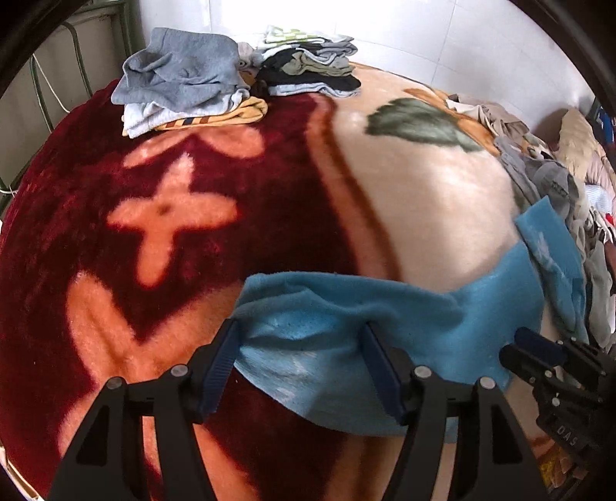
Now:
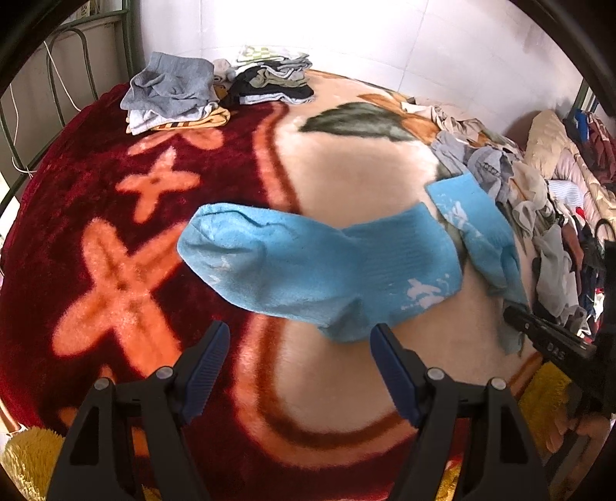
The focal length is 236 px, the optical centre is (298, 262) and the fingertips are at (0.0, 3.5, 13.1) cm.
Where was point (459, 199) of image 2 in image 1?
[542, 230]
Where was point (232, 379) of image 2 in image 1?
out of view
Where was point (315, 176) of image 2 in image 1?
[406, 205]
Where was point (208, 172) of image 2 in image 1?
[247, 195]
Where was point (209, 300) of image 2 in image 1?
[282, 418]
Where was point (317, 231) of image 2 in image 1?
[427, 308]
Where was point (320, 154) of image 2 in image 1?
[403, 170]
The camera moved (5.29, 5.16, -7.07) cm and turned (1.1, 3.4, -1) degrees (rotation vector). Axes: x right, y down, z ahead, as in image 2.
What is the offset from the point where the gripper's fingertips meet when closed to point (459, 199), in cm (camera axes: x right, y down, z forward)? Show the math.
In image 1: (542, 230)
Lens distortion: too large to triangulate
Depth: about 23.2 cm
Right of the camera: about 19.7 cm
Down from the camera: about -7.7 cm
From the fingertips = (right, down, depth) - fingertips = (19.7, -7.7, 23.2) - (0.0, 3.5, 13.1) = (19.7, -11.2, 10.1) cm
Is that point where the fingertips would close? no
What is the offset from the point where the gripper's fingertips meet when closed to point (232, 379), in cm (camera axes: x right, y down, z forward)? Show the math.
In image 1: out of view, so can't triangulate
Depth: about 14.6 cm
Right of the camera: about -4.6 cm
Down from the camera: about 8.1 cm
From the fingertips = (right, down, depth) - fingertips = (-4.6, 8.1, 14.6) - (0.0, 3.5, 13.1) = (-4.6, 4.6, 1.5) cm
Is that point where the fingertips would close? no
